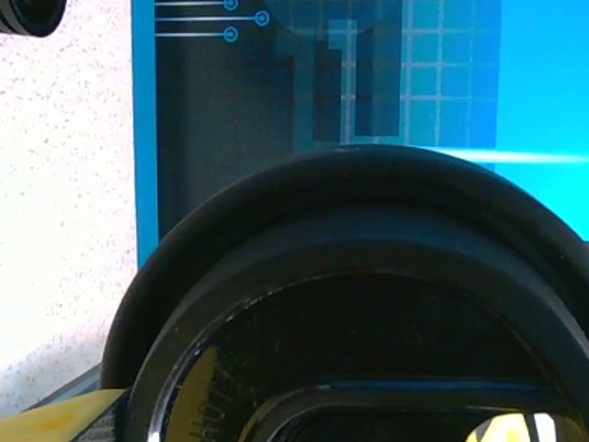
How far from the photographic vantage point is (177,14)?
728 millimetres

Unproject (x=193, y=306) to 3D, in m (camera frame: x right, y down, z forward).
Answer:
(-0.013, 0.011, 0.082)

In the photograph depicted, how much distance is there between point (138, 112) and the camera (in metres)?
0.713

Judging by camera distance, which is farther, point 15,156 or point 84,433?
point 15,156

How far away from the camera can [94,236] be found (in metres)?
0.629

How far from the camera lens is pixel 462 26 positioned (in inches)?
25.21

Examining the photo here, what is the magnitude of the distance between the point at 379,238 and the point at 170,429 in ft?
0.135

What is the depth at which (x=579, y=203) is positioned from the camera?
63.0 centimetres

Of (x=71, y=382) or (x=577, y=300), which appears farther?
(x=71, y=382)

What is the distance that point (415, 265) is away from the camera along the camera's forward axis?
76mm

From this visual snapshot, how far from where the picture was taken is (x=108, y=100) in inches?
25.18

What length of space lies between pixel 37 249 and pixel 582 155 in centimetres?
55.8

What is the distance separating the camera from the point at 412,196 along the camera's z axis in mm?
89

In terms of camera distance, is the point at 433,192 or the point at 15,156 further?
the point at 15,156

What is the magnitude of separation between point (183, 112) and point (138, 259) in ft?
0.611

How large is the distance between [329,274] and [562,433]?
41 mm

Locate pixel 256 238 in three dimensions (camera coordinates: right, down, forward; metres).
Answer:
(-0.005, 0.003, 0.089)
